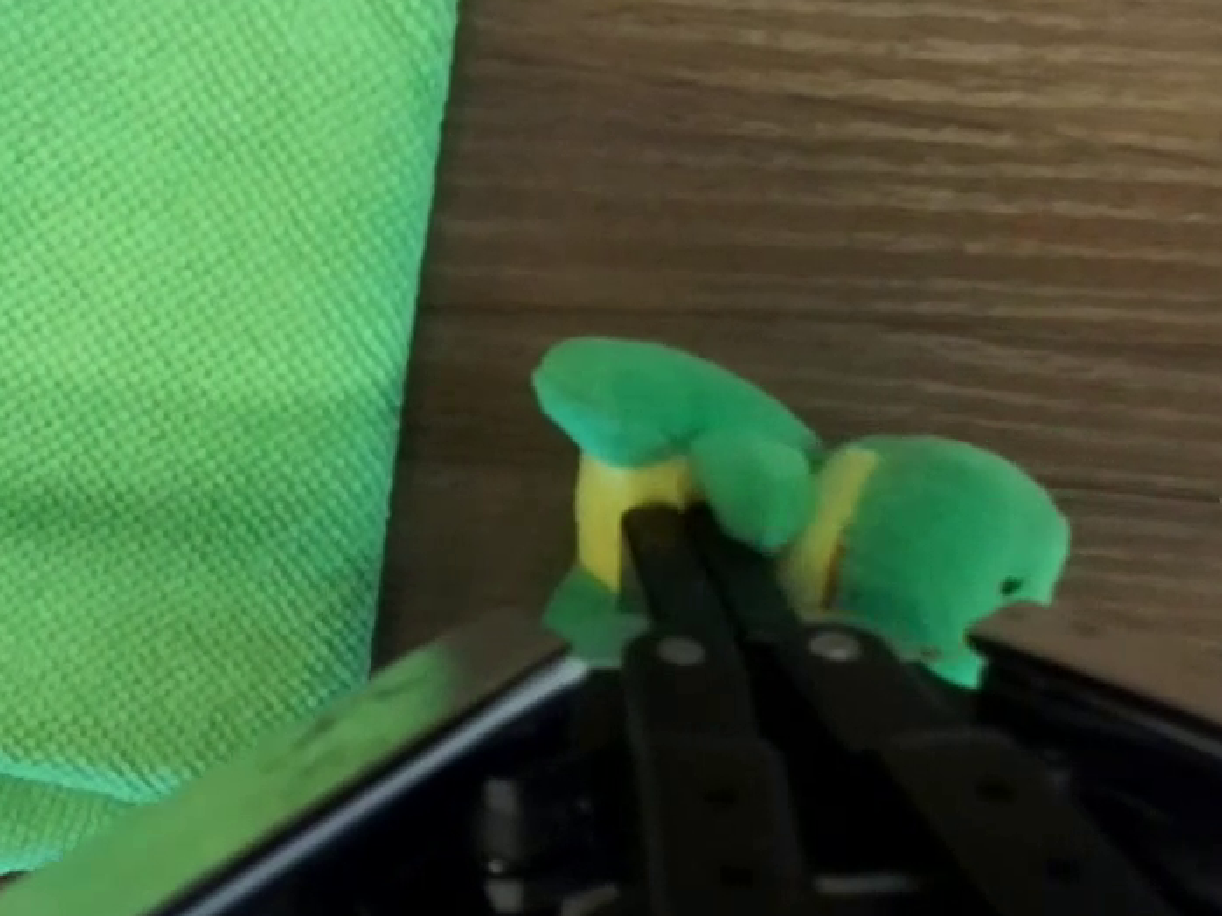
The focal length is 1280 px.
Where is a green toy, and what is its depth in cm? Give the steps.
Pixel: (913, 532)
Endpoints: (576, 497), (1068, 532)
Size in the image = √((1068 - 576)² + (532 - 497)²) = 493 px
Actual size ≈ 5.9 cm
Depth = focal length · actual size / size in the image = 1280 · 5.9 / 493 = 15.3 cm
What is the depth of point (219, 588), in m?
0.179
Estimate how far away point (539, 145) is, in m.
0.178
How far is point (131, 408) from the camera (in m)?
0.172
